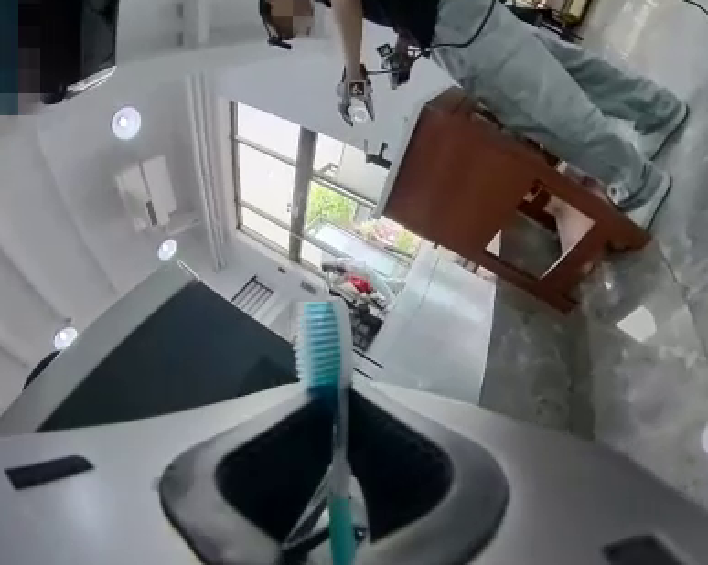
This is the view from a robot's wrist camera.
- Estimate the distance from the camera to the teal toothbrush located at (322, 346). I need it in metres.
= 0.10
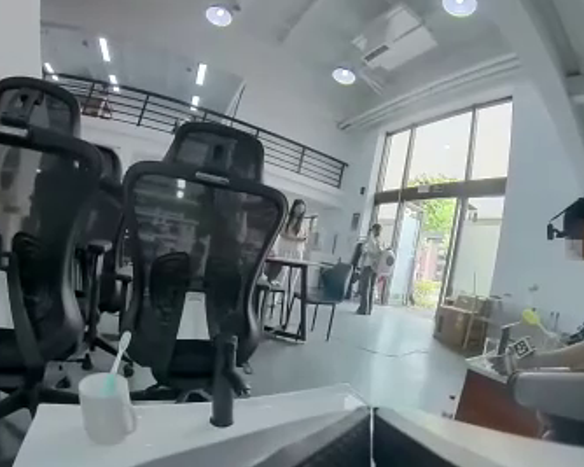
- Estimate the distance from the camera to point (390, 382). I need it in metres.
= 1.65
